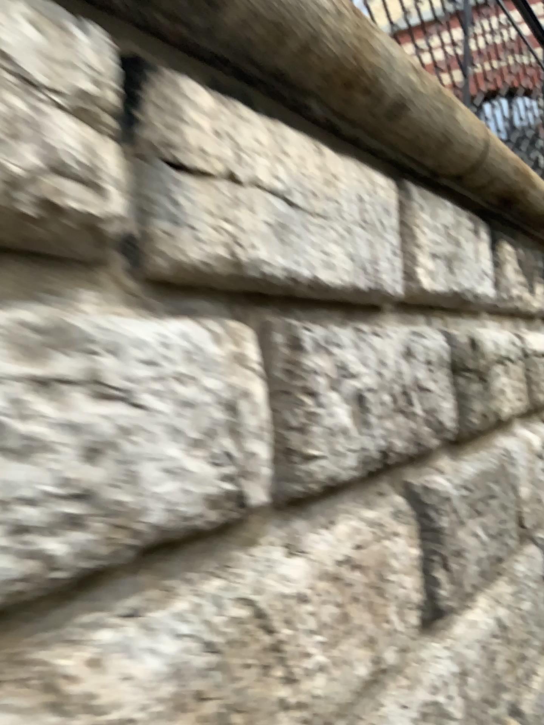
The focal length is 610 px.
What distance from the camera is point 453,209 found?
2057 mm

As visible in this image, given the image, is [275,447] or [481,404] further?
[481,404]

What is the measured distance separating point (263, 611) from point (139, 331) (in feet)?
1.70

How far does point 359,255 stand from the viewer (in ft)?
4.68

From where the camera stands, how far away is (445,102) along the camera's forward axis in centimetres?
161

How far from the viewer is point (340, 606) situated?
3.88 feet

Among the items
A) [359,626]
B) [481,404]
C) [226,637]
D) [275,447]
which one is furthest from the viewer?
[481,404]

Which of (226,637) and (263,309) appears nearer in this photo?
(226,637)

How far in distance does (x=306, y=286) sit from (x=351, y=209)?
259mm

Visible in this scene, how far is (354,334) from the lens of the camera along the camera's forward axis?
4.67 ft

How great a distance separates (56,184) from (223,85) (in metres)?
0.55

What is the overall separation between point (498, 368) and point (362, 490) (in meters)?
0.99

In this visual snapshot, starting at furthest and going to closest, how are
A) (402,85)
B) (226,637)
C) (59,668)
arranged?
(402,85), (226,637), (59,668)

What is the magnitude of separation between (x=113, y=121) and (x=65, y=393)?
384 millimetres

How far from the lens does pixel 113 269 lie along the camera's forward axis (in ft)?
3.08

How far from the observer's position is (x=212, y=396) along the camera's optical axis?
983mm

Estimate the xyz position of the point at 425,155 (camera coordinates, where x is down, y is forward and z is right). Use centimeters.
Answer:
(-59, 179, 45)

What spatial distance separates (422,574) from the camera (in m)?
1.56

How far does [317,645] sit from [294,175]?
89 cm

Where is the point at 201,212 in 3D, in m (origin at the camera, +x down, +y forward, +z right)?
(-0.23, 1.00, -0.11)

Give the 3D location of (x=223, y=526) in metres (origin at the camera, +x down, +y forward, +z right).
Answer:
(0.31, 1.10, -0.08)

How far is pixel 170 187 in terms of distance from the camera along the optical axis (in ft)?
3.14
